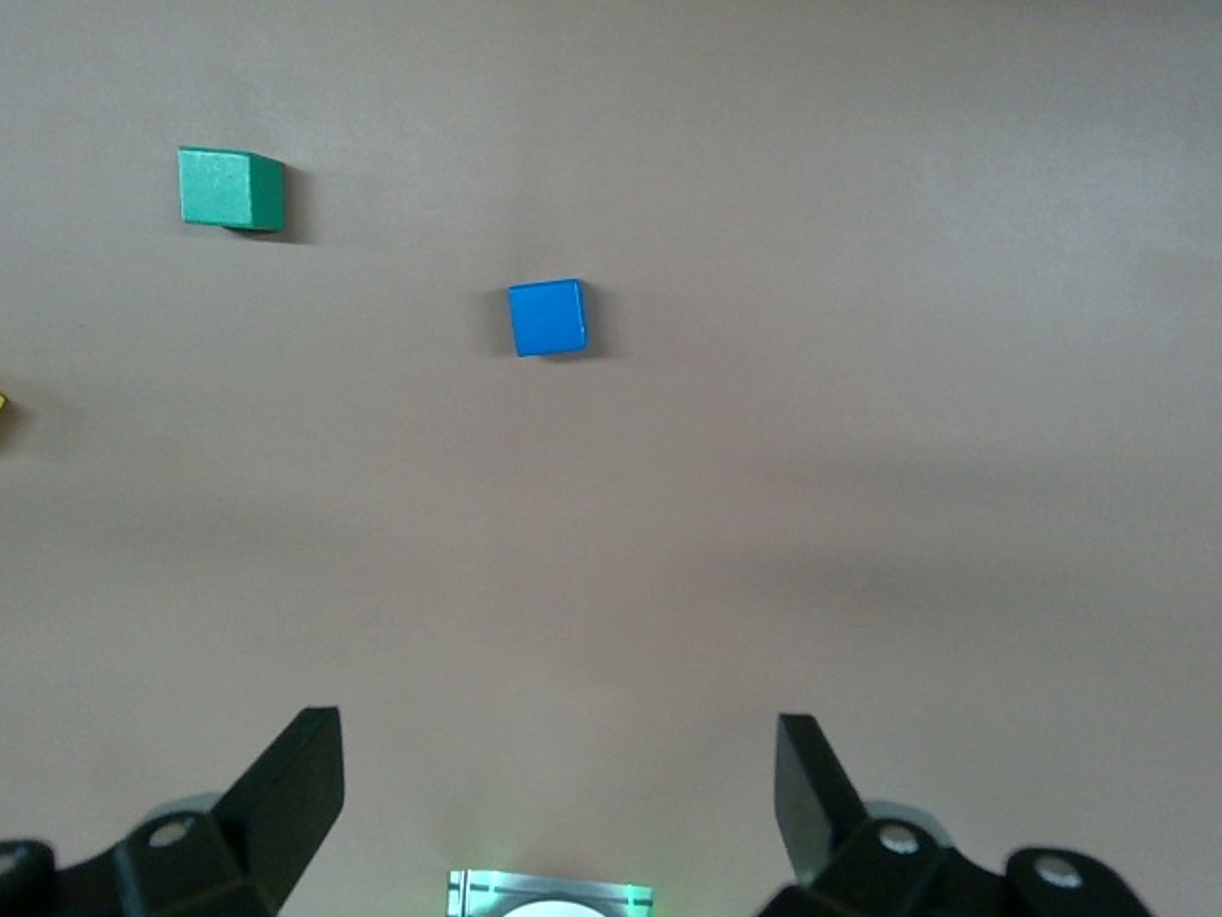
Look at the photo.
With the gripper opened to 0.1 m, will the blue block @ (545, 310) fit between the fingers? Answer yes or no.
Yes

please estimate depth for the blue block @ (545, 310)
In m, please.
Roughly 0.519 m

